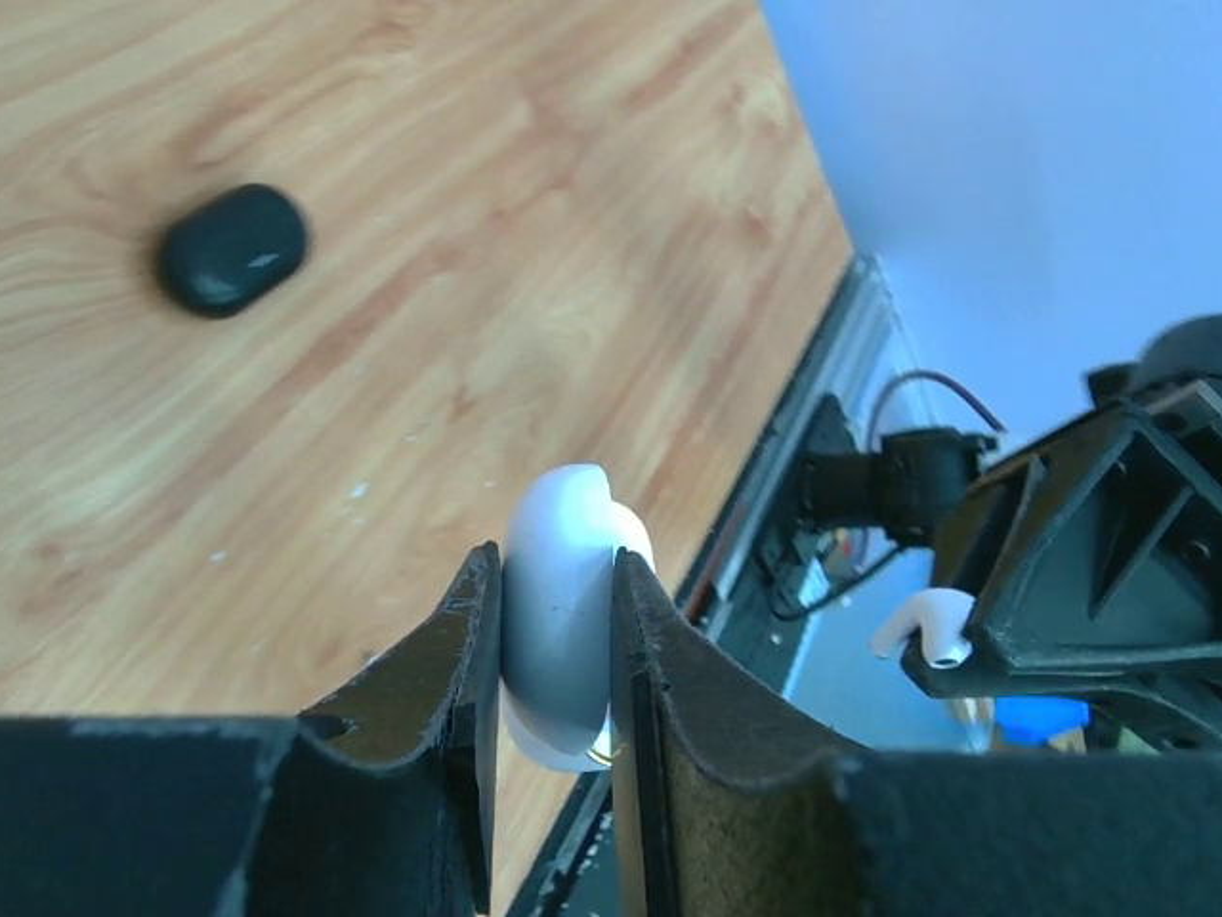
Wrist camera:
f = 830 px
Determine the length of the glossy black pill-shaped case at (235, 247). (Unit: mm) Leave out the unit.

62

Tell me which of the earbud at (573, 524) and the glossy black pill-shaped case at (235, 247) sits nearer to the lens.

earbud

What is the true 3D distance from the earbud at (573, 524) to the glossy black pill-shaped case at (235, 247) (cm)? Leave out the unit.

22.9

